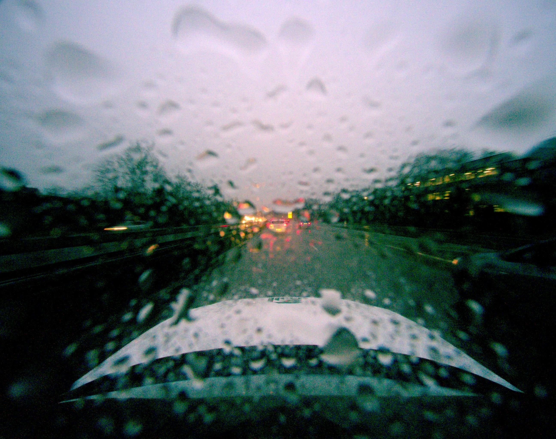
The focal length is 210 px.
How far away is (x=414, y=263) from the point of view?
267 inches

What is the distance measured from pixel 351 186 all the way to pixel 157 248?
23.4m

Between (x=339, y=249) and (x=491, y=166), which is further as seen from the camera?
(x=491, y=166)

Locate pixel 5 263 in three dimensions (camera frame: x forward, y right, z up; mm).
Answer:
(2773, -3684, -596)

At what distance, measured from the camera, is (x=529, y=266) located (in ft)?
8.59

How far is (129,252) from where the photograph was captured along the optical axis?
4.97 meters

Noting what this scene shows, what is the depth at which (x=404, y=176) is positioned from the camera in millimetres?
32722

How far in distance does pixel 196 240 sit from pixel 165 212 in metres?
41.6

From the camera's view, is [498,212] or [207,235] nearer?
[207,235]

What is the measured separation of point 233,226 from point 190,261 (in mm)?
8183

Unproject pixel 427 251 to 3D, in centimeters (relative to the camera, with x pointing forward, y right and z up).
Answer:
(871, 610, -139)

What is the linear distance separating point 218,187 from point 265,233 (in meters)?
8.27

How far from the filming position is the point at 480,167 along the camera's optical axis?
24.1 metres

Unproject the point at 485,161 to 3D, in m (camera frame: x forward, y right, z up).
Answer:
(24.90, 24.33, 6.67)

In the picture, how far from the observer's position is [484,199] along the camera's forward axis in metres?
23.5

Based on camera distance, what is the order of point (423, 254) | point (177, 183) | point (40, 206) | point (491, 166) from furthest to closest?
point (177, 183), point (40, 206), point (491, 166), point (423, 254)

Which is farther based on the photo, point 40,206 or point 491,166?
point 40,206

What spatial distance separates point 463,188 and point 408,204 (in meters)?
7.09

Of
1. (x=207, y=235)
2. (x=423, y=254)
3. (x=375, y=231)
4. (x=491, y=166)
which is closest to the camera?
(x=423, y=254)

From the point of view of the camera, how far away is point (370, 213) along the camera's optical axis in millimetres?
24985

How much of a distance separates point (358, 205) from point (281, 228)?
11.5 meters

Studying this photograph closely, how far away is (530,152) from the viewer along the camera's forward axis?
107 ft

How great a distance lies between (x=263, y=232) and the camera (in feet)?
62.8
